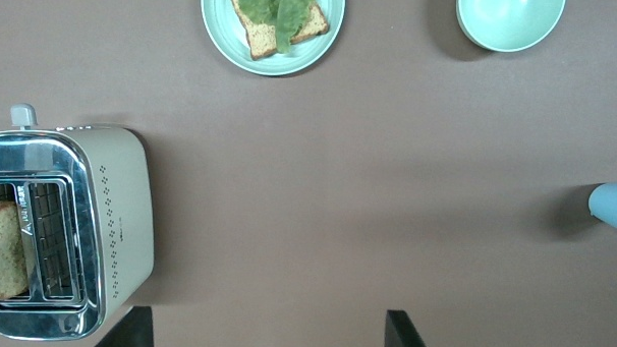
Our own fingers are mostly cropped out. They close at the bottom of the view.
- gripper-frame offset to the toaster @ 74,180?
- 23.4cm to the left, then 4.0cm up, then 27.6cm forward.
